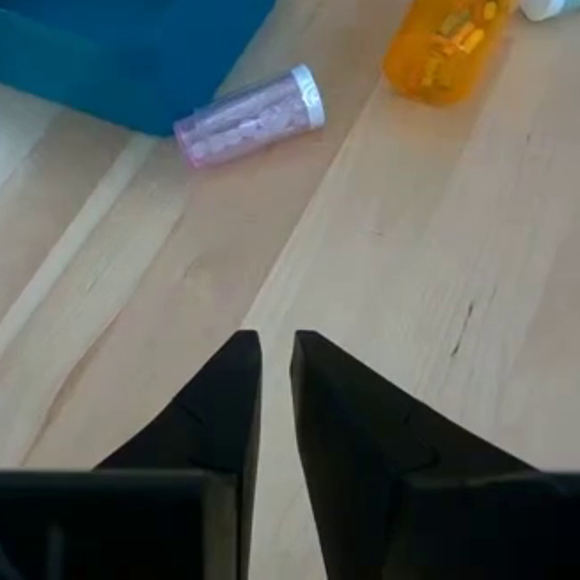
(1) Quick one: is the purple vial under 5.2 centimetres wide? Yes or no?
Solution: Yes
(2) What is the longest measurement of the purple vial? Roughly is fine.
Solution: About 6 centimetres
